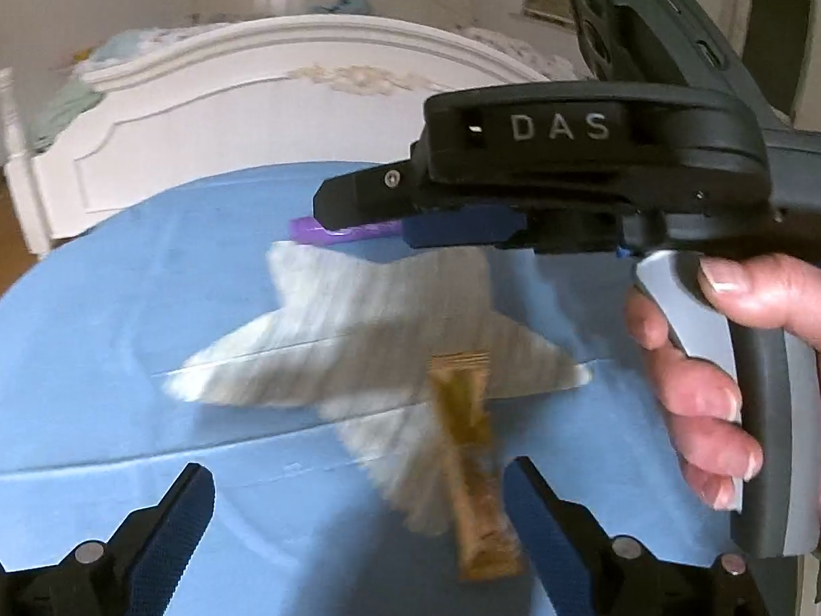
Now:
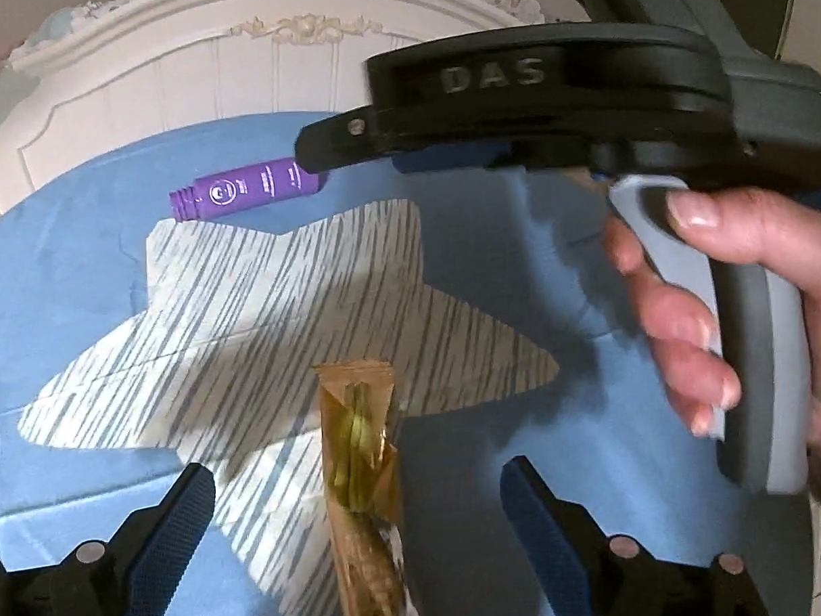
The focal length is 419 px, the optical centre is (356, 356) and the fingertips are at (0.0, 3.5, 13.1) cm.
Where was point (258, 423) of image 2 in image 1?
[384, 394]
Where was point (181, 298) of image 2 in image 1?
[311, 303]
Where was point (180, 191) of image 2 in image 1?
[300, 219]
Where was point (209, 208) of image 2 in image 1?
[325, 236]
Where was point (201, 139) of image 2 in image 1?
[300, 178]
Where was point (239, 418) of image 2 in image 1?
[367, 390]
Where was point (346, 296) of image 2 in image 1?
[440, 312]
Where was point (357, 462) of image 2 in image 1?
[461, 419]
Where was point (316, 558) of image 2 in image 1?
[433, 486]
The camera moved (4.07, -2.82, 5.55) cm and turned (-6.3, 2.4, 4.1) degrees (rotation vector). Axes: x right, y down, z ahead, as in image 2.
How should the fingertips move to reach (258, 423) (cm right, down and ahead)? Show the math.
Same point in image 1: (384, 394)
Lens distortion: small
With the camera's turn undone = (384, 394) rotated by (6.3, -2.4, -4.1) degrees = (367, 346)
Disparity in x = 367 - 258 = 109 px
Pixels from centre = 367 - 356 = 11 px
Depth = (focal length × move right - pixels from centre × move ahead) / disparity = (419 × 4.07 - 11 × 5.55) / 109 = (1705.33 - 61.05) / 109 = 1644.28 / 109 = 15.1 cm
Right of the camera = (x - centre x) × depth / focal length = (258 - 356) × 15.1 / 419 = -3.5 cm
Down from the camera = (y - centre y) × depth / focal length = (423 - 356) × 15.1 / 419 = 2.4 cm
From the fingertips = (right, down, depth) - fingertips = (-3.5, 2.4, 15.1) - (0.0, 3.5, 13.1) = (-3.5, -1.1, 2.0) cm
Between the fingers? no
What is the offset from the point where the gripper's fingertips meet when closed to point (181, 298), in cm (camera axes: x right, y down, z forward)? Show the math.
Same point in image 1: (311, 303)
Lens distortion: too large to triangulate
Depth by eye ≈ 18.1 cm
Right of the camera ≈ -8.1 cm
Down from the camera ≈ -2.7 cm
From the fingertips = (right, down, depth) - fingertips = (-8.1, -2.7, 18.1) - (0.0, 3.5, 13.1) = (-8.1, -6.2, 5.0) cm
Between the fingers? no
